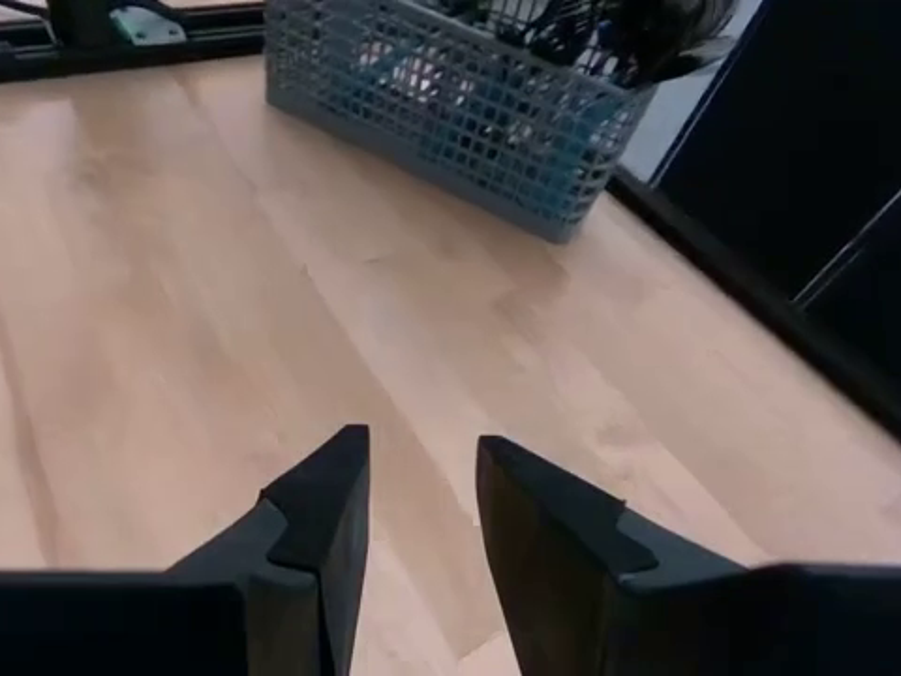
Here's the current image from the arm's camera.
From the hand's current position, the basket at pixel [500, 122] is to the right.
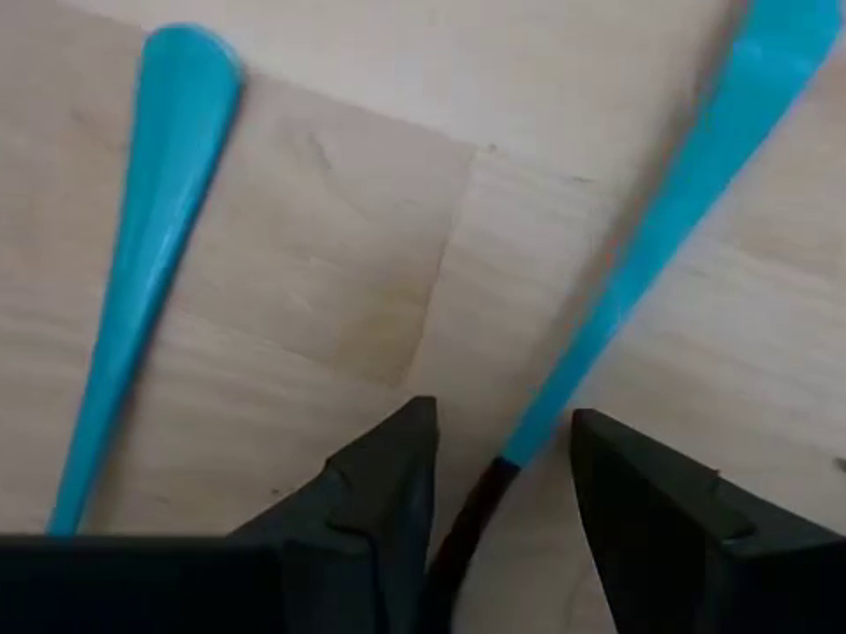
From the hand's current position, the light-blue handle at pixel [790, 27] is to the right.
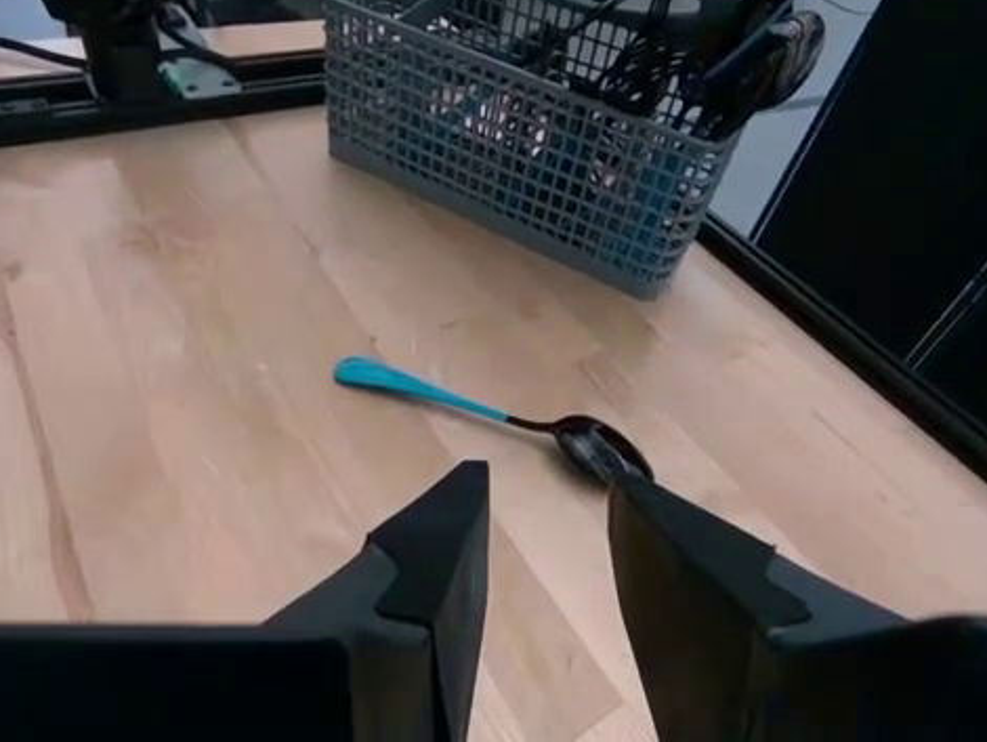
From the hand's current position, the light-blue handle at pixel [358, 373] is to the left.
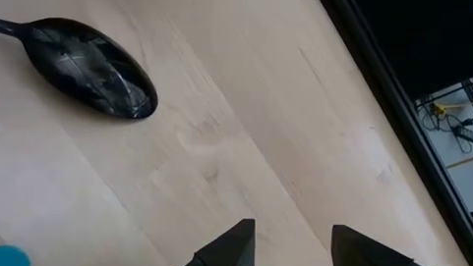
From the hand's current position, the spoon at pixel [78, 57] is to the left.
